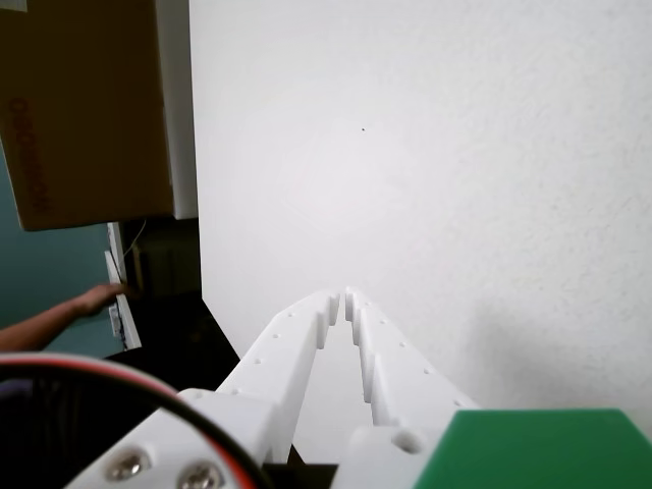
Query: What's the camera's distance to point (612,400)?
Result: Its depth is about 12.0 cm.
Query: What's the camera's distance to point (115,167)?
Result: Its depth is about 63.2 cm.
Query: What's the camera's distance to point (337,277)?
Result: Its depth is about 23.6 cm.
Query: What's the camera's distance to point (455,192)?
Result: Its depth is about 15.3 cm.
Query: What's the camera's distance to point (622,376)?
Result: Its depth is about 11.7 cm.
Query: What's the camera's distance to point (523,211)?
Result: Its depth is about 13.3 cm.
